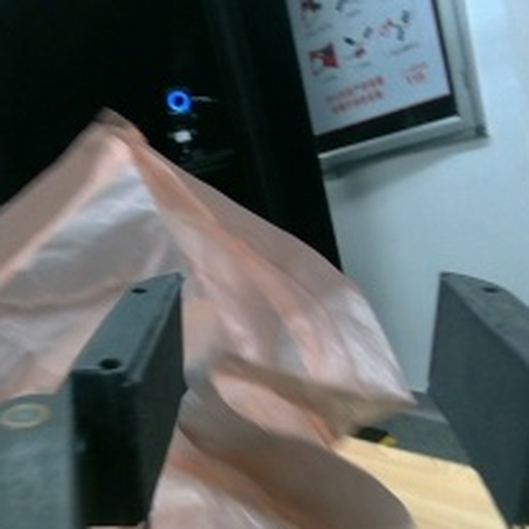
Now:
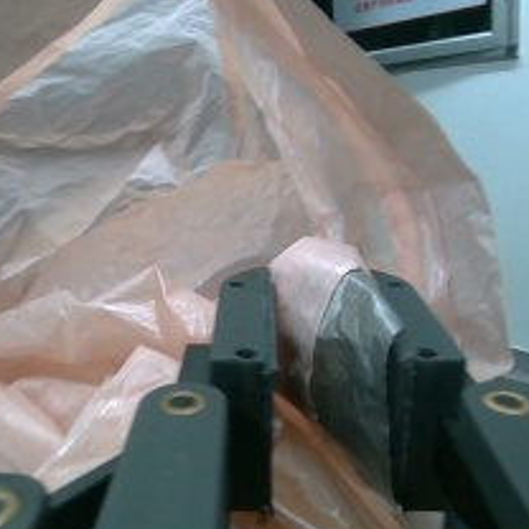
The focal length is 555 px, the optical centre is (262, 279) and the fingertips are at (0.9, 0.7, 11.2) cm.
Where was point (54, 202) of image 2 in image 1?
[50, 343]
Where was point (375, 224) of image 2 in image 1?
[286, 339]
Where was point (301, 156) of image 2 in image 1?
[222, 295]
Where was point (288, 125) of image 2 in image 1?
[211, 274]
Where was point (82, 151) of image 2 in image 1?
[69, 305]
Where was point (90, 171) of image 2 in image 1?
[76, 318]
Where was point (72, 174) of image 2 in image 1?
[62, 322]
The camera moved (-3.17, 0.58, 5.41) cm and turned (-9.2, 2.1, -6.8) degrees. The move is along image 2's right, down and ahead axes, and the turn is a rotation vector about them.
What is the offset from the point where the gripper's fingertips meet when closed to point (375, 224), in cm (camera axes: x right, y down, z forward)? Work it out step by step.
Same point in image 1: (286, 339)
Lens distortion: small
Corrected for the turn = (286, 339) rotated by (9.2, -2.1, 6.8) degrees = (264, 251)
Disparity in x = 264 − 375 = -111 px
Pixels from centre = 264 − 262 = 2 px
Depth = (focal length × move right − pixels from centre × move ahead) ÷ disparity = (555 × (-3.17) − 2 × 5.41) ÷ (-111) = (-1759.35 − 10.82) ÷ (-111) = -1770.17 ÷ (-111) = 15.9 cm
Right of the camera = (x − centre x) × depth ÷ focal length = (375 − 262) × 15.9 ÷ 555 = 3.2 cm
Down from the camera = (y − centre y) × depth ÷ focal length = (224 − 279) × 15.9 ÷ 555 = -1.6 cm
Offset = (right, down, depth) − fingertips = (3.2, -1.6, 15.9) − (0.9, 0.7, 11.2) = (2.3, -2.3, 4.7) cm
If I closed now, would that point be between the fingertips? no
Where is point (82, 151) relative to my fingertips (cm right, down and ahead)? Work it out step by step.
Same point in image 1: (69, 305)
Lens distortion: small
Corrected for the turn = (69, 305) rotated by (9.2, -2.1, 6.8) degrees = (48, 191)
Disparity in y = 191 − 151 = 40 px
Pixels from centre = 191 − 279 = -88 px
Depth = (focal length × move down − pixels from centre × move ahead) ÷ disparity = (555 × 0.58 − (-88) × 5.41) ÷ 40 = (321.9 − (-476.08)) ÷ 40 = 797.98 ÷ 40 = 19.9 cm
Right of the camera = (x − centre x) × depth ÷ focal length = (82 − 262) × 19.9 ÷ 555 = -6.5 cm
Down from the camera = (y − centre y) × depth ÷ focal length = (151 − 279) × 19.9 ÷ 555 = -4.6 cm
Offset = (right, down, depth) − fingertips = (-6.5, -4.6, 19.9) − (0.9, 0.7, 11.2) = (-7.4, -5.3, 8.7) cm
If I closed now, would that point be between the fingertips? no
